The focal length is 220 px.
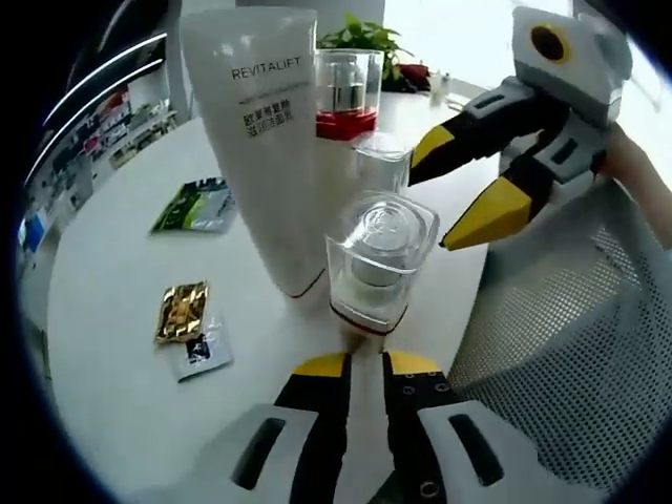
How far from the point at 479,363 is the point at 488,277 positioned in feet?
0.316

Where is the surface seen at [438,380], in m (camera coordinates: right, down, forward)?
(0.032, 0.049, 0.074)

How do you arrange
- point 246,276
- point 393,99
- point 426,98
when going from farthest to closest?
point 426,98, point 393,99, point 246,276

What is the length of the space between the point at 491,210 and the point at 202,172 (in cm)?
42.3

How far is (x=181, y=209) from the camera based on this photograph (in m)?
0.239

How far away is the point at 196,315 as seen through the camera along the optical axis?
154 mm

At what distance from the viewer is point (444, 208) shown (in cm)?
25.9

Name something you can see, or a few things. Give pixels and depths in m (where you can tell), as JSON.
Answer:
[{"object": "white table", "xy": [105, 272]}, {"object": "small clear-capped bottle", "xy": [375, 260]}, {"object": "white sachet", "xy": [203, 351], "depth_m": 0.136}, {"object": "gold sachet", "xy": [183, 311], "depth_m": 0.153}, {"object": "green packet", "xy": [195, 205], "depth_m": 0.244}, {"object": "red-banded clear bottle", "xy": [348, 95]}]

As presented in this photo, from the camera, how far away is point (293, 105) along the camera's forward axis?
0.069m

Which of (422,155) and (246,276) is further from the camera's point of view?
(246,276)

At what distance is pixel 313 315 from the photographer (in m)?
0.168

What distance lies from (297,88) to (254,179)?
41 mm

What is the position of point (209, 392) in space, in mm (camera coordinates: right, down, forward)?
(-113, 103, 118)

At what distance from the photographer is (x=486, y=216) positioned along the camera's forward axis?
88mm

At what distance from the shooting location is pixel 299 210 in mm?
99

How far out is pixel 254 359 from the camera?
141 mm

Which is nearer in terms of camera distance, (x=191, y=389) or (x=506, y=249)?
(x=191, y=389)

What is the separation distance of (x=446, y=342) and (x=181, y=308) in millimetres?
236
